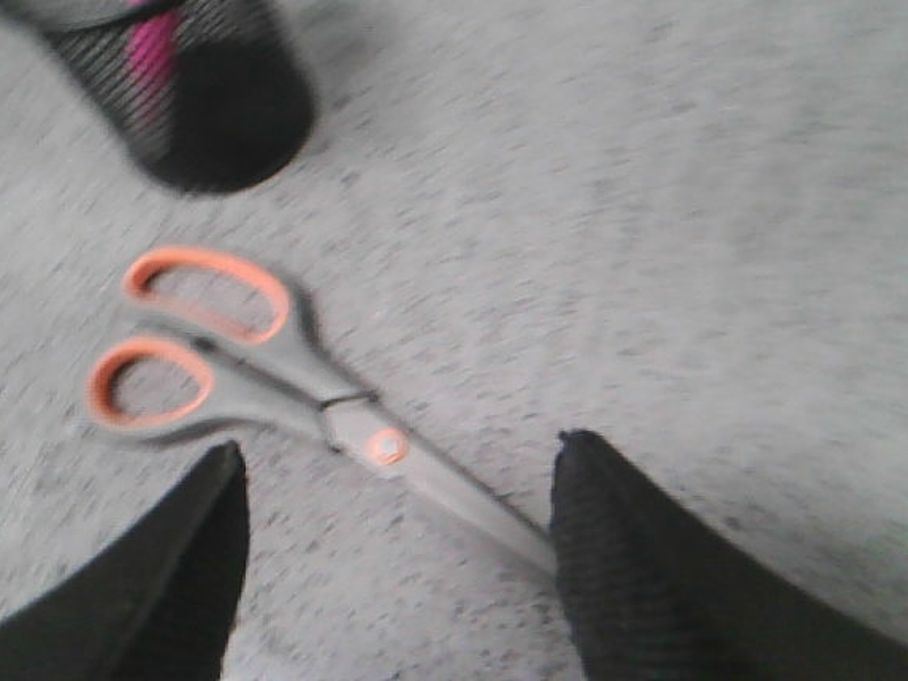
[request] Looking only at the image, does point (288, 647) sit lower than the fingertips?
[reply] yes
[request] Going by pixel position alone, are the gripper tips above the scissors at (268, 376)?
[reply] no
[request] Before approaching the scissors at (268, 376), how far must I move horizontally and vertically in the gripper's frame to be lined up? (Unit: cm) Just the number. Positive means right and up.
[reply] [-4.5, -4.9]
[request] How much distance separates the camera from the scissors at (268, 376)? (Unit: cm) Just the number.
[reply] 26.0
